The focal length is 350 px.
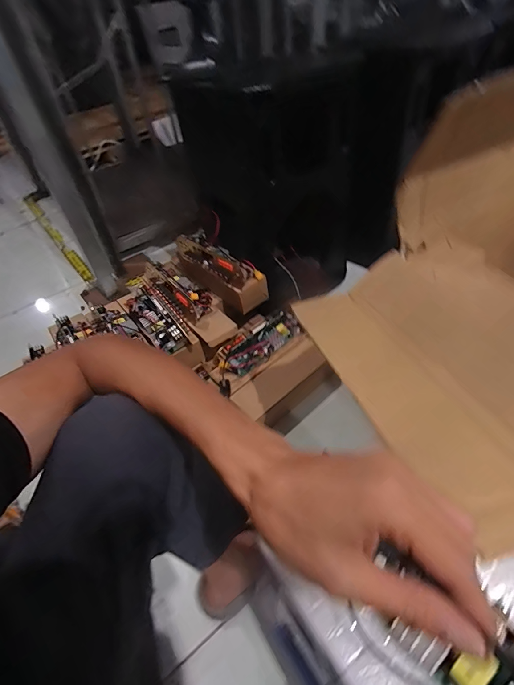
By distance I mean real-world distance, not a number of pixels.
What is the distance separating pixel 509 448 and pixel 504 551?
4.27 inches

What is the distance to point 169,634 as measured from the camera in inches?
22.25

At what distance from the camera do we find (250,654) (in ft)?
1.80

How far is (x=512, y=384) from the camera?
385 millimetres

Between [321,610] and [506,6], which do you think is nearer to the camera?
[321,610]

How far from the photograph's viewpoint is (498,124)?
1.553 ft

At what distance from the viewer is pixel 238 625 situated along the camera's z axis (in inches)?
22.50

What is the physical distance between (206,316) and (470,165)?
61.2cm

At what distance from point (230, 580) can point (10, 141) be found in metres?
2.64

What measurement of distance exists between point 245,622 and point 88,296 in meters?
1.09

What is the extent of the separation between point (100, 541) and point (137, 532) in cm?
2.8

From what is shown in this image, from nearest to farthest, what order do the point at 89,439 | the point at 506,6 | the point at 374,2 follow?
the point at 89,439 < the point at 374,2 < the point at 506,6

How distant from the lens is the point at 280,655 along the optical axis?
545mm

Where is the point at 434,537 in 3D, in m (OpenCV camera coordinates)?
(0.077, 0.085, 0.152)

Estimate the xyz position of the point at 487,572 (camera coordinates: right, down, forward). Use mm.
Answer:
(218, 217, 329)

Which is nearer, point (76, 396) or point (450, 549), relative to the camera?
point (450, 549)

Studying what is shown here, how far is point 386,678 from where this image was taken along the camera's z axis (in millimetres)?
286

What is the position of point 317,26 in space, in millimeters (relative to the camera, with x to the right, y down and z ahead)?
(239, -1241, 1365)

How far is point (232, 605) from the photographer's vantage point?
1.920 feet

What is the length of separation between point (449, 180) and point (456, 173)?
0.046ft

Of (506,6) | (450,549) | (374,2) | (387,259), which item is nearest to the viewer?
(450,549)

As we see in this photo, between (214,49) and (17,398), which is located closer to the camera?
(17,398)

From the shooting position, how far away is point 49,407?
0.28m
